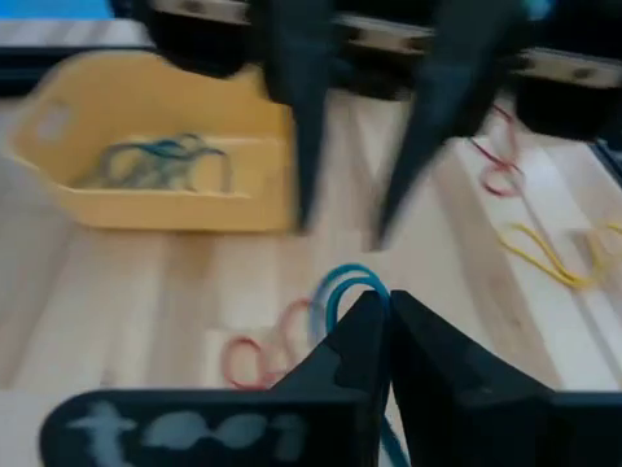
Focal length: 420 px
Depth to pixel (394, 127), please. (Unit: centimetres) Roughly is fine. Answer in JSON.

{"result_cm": 44}

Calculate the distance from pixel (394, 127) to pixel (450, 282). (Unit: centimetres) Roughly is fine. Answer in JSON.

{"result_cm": 20}

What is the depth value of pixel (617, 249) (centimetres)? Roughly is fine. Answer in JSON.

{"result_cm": 32}

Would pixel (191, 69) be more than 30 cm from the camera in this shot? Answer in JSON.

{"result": false}

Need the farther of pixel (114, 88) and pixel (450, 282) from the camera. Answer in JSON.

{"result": "pixel (114, 88)"}

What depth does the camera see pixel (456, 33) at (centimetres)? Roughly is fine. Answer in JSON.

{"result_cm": 12}

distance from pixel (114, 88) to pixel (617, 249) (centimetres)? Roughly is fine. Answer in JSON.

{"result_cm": 45}

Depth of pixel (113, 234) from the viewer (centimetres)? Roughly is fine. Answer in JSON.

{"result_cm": 34}

